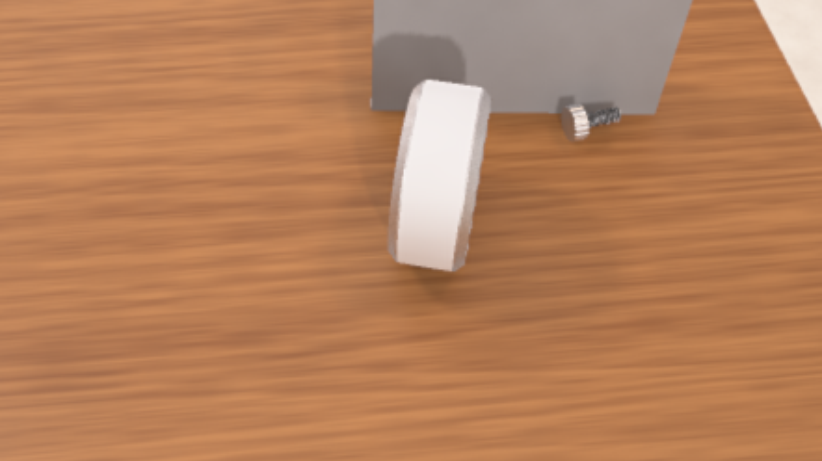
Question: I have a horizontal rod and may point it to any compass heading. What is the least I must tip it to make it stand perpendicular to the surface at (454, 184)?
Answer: 45 deg.

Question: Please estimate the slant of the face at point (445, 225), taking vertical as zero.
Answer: 20 deg.

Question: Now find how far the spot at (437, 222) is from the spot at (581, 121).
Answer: 0.135 metres.

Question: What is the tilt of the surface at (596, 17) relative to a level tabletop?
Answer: 90 deg.

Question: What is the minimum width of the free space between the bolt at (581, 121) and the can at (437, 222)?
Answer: 0.058 metres.

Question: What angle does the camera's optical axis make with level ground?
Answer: 52 deg.

